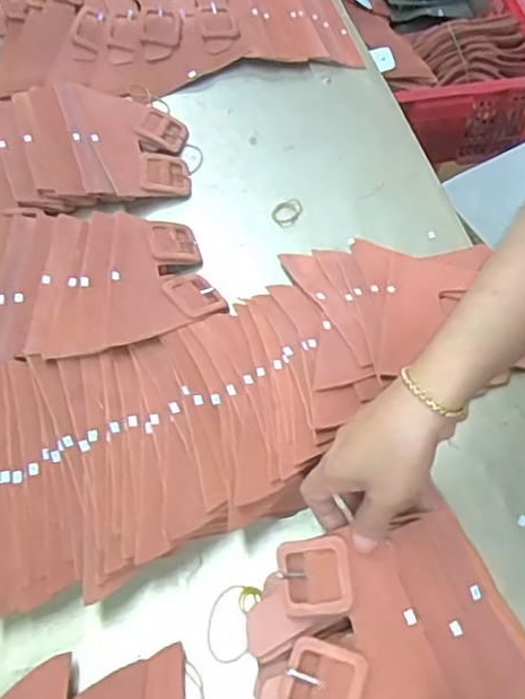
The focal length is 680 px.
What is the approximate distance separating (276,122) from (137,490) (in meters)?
0.423

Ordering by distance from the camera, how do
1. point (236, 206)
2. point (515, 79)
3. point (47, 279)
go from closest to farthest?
point (47, 279)
point (236, 206)
point (515, 79)

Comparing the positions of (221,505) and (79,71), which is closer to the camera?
(221,505)

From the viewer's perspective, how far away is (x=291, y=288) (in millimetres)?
604

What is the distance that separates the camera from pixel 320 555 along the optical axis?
1.555 ft

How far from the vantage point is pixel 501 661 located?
0.458m

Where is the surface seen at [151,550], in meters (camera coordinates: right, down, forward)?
(-0.072, 0.131, 0.485)

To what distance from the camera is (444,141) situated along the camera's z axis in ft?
3.588

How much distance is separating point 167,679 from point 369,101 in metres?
0.588

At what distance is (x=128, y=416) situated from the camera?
0.518 m

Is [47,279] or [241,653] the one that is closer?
[241,653]

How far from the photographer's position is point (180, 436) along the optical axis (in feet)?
1.688

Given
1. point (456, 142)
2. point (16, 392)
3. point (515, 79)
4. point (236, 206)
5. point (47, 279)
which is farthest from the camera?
point (456, 142)

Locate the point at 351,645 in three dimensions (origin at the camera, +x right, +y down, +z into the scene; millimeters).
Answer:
(59, 186, 457)

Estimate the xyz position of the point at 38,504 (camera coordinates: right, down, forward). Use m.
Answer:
(-0.150, 0.102, 0.498)

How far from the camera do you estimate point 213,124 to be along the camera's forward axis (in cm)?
72.1

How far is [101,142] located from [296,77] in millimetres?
241

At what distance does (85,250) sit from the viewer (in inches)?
23.88

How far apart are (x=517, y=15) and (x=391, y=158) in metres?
0.579

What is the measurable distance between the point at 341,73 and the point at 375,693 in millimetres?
616

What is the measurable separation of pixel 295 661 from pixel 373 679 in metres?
0.052

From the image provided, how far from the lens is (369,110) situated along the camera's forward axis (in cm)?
73.4

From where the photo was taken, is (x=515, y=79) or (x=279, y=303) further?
(x=515, y=79)
